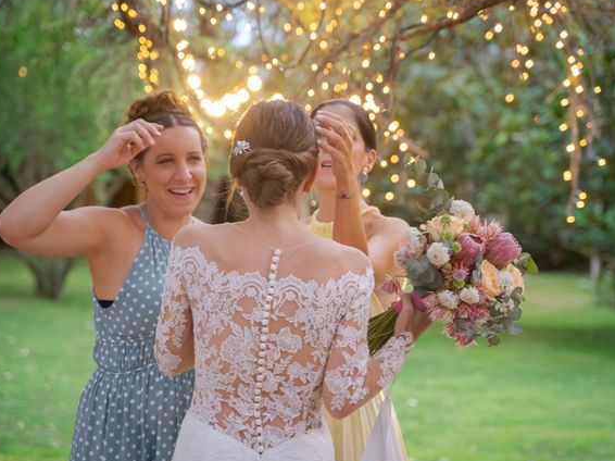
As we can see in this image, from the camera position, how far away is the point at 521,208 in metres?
17.5

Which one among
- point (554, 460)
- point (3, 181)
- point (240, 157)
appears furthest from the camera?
point (3, 181)

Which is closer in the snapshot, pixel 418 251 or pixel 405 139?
pixel 418 251

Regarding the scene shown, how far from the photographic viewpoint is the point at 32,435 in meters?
7.78

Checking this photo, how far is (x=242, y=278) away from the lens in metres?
2.39

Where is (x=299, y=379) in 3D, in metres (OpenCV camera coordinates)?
(-0.02, 0.38, 2.42)

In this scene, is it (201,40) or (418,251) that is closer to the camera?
(418,251)

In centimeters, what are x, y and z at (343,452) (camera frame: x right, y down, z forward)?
(13, 78, 340)

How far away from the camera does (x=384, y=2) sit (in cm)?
590

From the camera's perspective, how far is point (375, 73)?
5520 mm

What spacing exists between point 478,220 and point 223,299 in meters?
0.78

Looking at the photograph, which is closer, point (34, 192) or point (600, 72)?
point (34, 192)

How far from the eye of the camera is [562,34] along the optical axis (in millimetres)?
4980

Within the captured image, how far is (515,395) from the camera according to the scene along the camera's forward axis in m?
10.5

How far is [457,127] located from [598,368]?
7057mm

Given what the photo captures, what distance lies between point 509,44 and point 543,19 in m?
1.39

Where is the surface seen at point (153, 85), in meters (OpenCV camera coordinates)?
(-0.94, -0.88, 5.85)

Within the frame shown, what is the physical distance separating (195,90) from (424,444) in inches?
157

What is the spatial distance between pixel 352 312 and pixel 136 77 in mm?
6164

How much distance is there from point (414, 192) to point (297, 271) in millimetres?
13834

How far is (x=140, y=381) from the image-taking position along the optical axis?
3.06 meters

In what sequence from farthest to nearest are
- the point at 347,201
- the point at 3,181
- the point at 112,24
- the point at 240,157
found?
the point at 3,181, the point at 112,24, the point at 347,201, the point at 240,157

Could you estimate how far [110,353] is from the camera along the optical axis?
3111 mm
